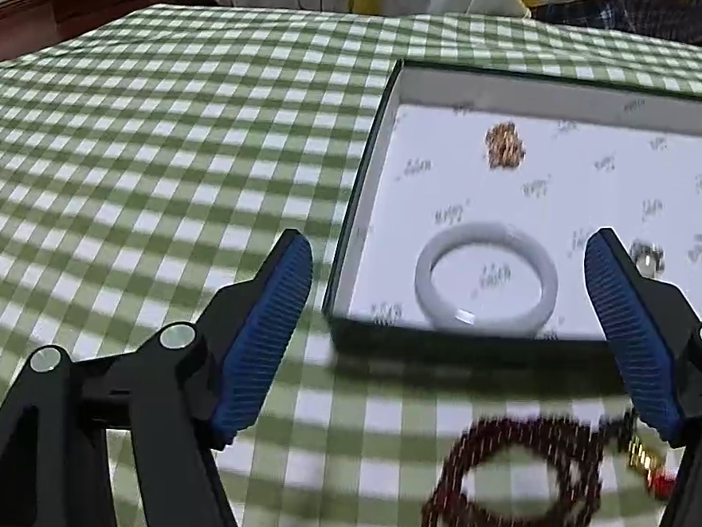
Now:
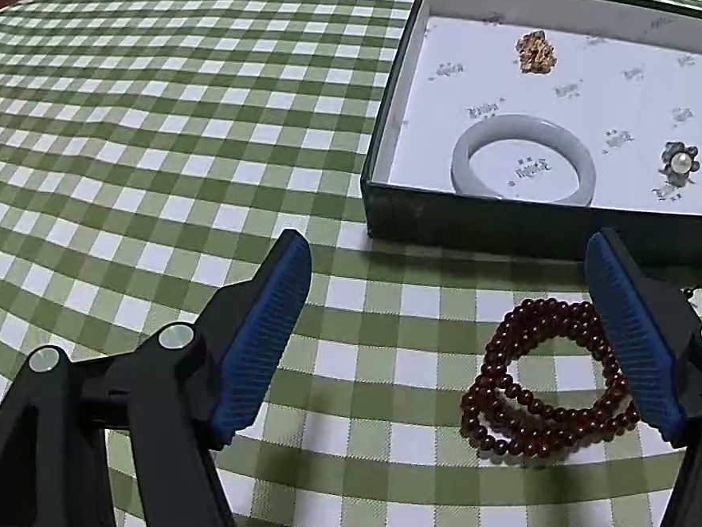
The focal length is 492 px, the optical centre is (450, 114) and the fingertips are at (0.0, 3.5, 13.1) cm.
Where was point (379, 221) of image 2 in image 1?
[343, 335]
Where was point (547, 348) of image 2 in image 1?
[504, 460]
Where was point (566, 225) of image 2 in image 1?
[523, 342]
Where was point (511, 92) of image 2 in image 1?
[478, 191]
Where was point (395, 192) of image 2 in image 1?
[358, 309]
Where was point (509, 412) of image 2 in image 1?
[465, 520]
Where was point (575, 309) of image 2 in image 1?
[531, 426]
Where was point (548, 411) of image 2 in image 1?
[502, 521]
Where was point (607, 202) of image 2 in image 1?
[567, 314]
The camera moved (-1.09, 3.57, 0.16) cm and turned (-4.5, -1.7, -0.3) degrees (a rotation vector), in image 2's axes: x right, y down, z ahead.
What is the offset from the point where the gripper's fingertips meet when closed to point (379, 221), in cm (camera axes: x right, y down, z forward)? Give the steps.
Match in image 1: (343, 335)
Lens distortion: too large to triangulate
Depth by eye ~ 18.8 cm
Right of the camera = (x - centre x) * depth / focal length = (379 - 450) * 18.8 / 492 = -2.7 cm
Down from the camera = (y - centre y) * depth / focal length = (221 - 114) * 18.8 / 492 = 4.1 cm
Offset = (right, down, depth) - fingertips = (-2.7, 4.1, 18.8) - (0.0, 3.5, 13.1) = (-2.7, 0.6, 5.7) cm
Is that point where the fingertips would close? no
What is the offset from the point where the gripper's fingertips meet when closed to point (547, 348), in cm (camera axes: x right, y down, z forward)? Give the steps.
Match in image 1: (504, 460)
Lens distortion: too large to triangulate
Depth by eye ~ 16.5 cm
Right of the camera ~ 3.6 cm
Down from the camera ~ 8.7 cm
Offset = (right, down, depth) - fingertips = (3.6, 8.7, 16.5) - (0.0, 3.5, 13.1) = (3.6, 5.2, 3.4) cm
Is that point where the fingertips would close? no
